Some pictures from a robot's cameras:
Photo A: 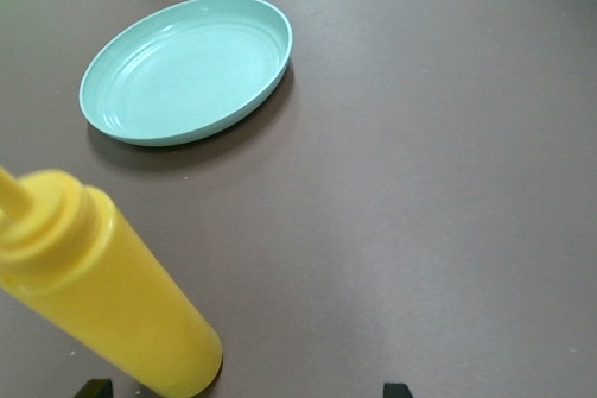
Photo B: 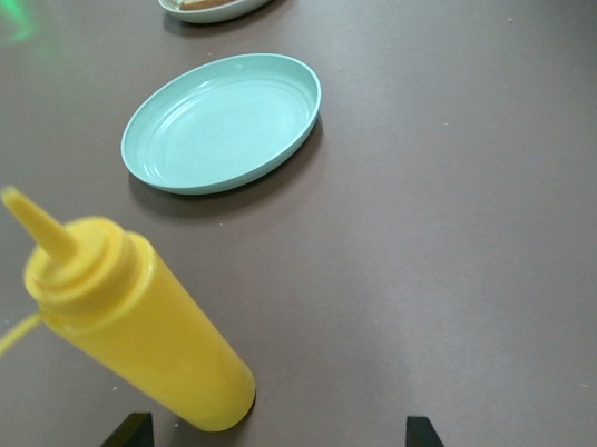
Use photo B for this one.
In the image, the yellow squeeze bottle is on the left.
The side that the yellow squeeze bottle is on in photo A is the left.
